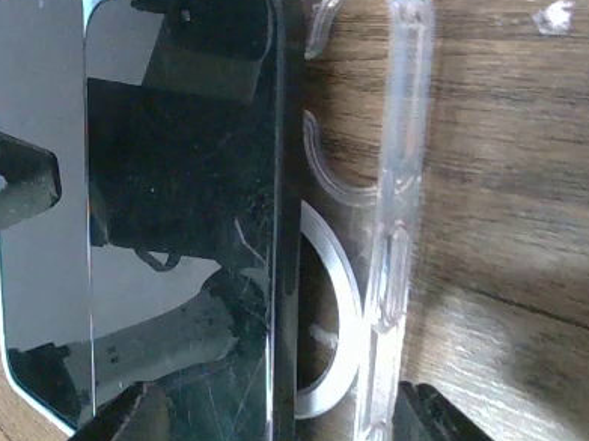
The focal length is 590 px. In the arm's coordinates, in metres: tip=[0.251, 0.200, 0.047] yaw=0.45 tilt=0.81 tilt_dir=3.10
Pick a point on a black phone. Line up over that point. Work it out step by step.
Black phone: pixel (195, 62)
Where the gripper would land: (386, 367)
Gap right in the image: about -0.038 m
Gap up in the image: about 0.063 m
Image right, in the arm's axes = (cos(yaw), sin(yaw)) = (cos(0.45), sin(0.45)) = (0.900, 0.435)
Image up, in the arm's axes = (-sin(yaw), cos(yaw)) = (-0.435, 0.900)
Move = gap right * image right + gap up * image up = -0.038 * (0.900, 0.435) + 0.063 * (-0.435, 0.900) = (-0.062, 0.040) m
Target = tip + move = (0.251, 0.200) + (-0.062, 0.040) = (0.189, 0.240) m
Length of the move = sqrt((-0.062)^2 + 0.040^2) = 0.074 m
Lined up before the move (within 0.02 m)? 0.074 >= 0.02, so no
